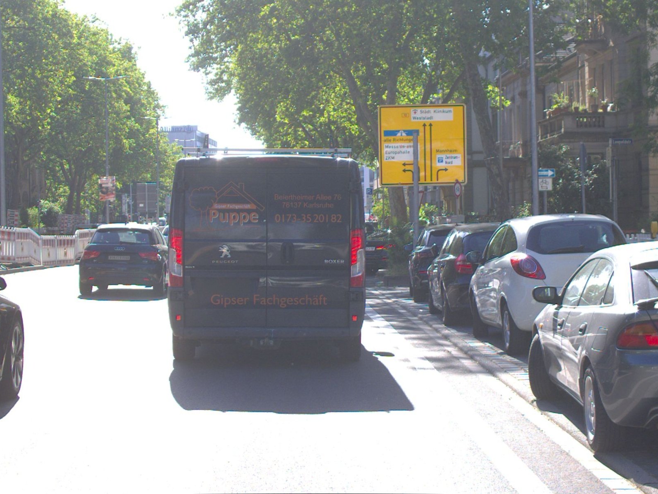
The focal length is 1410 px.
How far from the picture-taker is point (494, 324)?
17.5 meters

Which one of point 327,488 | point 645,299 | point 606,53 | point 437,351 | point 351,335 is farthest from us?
point 606,53

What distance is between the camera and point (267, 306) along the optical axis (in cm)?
1391

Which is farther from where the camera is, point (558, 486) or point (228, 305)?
point (228, 305)

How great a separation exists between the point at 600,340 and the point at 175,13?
4999 cm

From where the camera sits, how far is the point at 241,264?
45.6 feet

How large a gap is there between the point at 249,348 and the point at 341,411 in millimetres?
3434

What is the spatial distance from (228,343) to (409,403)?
2635 mm

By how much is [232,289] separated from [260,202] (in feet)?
2.93

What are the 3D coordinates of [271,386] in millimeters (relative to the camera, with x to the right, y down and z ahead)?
(-536, 1288, 13095)

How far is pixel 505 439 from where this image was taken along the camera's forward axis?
1002cm

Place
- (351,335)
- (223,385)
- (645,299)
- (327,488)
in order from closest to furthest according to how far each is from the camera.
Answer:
(327,488) < (645,299) < (223,385) < (351,335)

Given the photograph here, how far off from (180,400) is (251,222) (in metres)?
2.52

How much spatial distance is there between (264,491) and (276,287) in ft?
19.5

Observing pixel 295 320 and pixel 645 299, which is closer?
pixel 645 299

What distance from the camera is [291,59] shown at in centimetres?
5679

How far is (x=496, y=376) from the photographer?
1402 centimetres

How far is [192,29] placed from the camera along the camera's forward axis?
58.1 meters

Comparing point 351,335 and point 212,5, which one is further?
point 212,5

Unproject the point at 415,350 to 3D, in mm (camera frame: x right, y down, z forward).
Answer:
(1017, 1214, 16578)

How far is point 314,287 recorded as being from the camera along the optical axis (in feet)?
45.7

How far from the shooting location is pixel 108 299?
26.2 m

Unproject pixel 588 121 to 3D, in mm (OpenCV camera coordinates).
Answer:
(10137, -4878, 55267)
